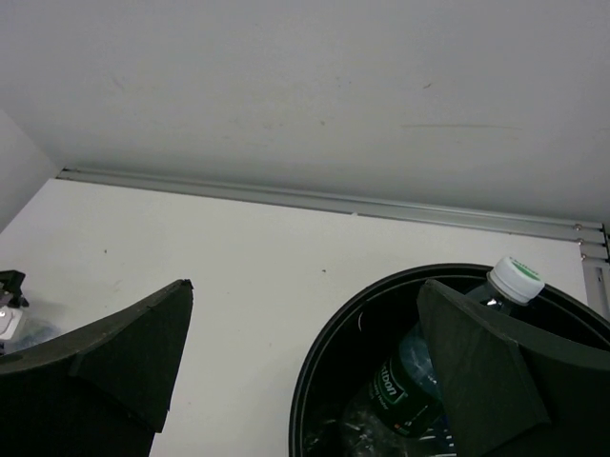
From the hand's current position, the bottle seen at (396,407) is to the right.
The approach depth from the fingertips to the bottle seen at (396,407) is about 1.0 centimeters.
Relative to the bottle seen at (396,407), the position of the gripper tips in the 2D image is higher.
